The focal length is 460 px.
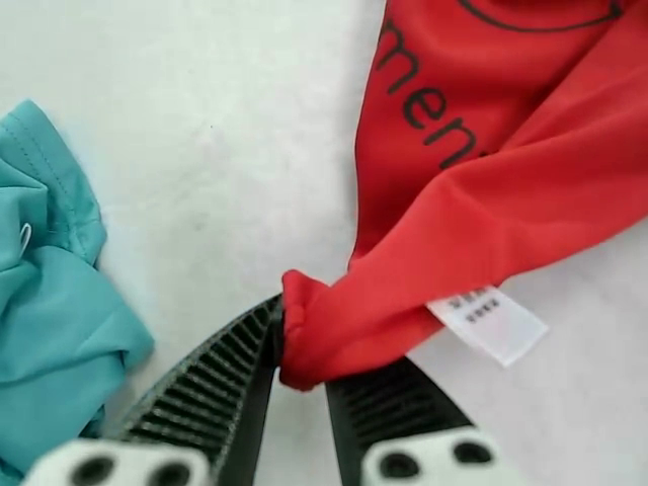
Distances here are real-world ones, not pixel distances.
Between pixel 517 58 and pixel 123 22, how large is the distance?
19.5 cm

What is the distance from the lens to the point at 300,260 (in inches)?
6.97

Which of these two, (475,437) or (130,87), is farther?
(130,87)

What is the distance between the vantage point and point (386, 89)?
0.148 m

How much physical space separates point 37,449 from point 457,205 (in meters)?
0.174

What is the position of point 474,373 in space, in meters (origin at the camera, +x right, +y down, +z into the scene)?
(0.049, 0.042, 0.148)

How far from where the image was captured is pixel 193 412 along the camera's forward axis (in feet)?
0.290

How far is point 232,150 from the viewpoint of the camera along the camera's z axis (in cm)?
19.6

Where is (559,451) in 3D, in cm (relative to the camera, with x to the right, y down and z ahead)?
(7.0, 6.2, 13.7)

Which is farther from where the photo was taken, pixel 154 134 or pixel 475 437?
pixel 154 134

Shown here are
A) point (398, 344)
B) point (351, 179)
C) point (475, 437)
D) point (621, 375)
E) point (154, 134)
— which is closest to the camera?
point (475, 437)

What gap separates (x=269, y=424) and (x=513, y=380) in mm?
89

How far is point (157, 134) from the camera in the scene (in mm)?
213

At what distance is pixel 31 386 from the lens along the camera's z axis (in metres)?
0.174

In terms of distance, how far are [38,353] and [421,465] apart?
16.1 cm

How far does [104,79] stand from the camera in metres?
0.232

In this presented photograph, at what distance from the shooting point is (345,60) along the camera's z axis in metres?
0.180

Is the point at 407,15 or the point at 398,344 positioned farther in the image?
the point at 407,15

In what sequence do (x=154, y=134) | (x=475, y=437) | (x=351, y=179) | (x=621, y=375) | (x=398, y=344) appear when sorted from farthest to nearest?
(x=154, y=134) → (x=351, y=179) → (x=621, y=375) → (x=398, y=344) → (x=475, y=437)

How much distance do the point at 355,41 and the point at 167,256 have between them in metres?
0.120

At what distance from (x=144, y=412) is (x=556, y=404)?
0.117 m

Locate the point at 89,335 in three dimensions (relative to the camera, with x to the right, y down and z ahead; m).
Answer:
(-0.092, 0.037, 0.181)

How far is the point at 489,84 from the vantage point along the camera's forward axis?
0.446ft
